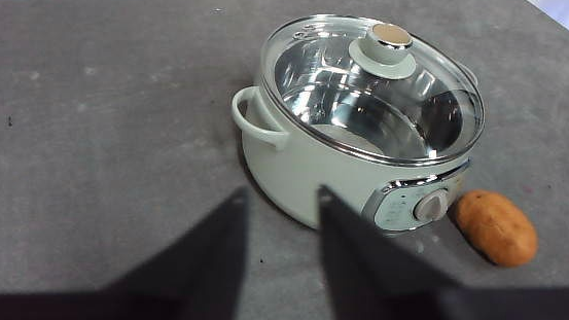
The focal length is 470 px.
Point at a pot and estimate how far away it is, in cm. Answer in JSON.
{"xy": [359, 110], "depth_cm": 58.3}
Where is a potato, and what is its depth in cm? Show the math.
Pixel: (494, 224)
Edge pixels: (476, 248), (517, 207)
Span in pixels = sqrt((517 - 476)**2 + (248 - 207)**2) = 58 px
Actual span ~ 6.1 cm
Depth = focal length * actual span / span in pixels = 470 * 6.1 / 58 = 49.4 cm
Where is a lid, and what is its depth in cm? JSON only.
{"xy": [343, 90], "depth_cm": 57.3}
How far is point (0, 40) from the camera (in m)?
0.623
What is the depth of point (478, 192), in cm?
52.9
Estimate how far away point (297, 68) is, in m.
0.535
